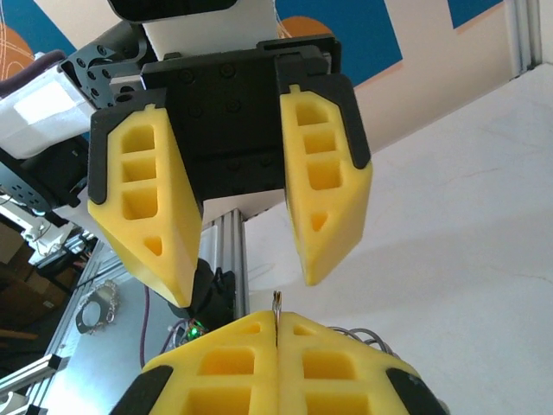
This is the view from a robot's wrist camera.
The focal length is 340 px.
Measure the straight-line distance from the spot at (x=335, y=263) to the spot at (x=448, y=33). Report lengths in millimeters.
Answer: It's about 754 millimeters.
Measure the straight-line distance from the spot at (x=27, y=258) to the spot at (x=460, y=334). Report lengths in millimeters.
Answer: It's about 3105 millimeters.
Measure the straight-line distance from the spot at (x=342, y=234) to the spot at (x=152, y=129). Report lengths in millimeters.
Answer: It's about 72 millimeters.
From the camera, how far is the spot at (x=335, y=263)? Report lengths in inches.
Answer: 4 inches, roughly.
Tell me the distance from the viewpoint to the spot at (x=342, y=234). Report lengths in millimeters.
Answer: Around 103 millimeters.
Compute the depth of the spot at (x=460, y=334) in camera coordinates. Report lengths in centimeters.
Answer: About 41 centimeters from the camera.
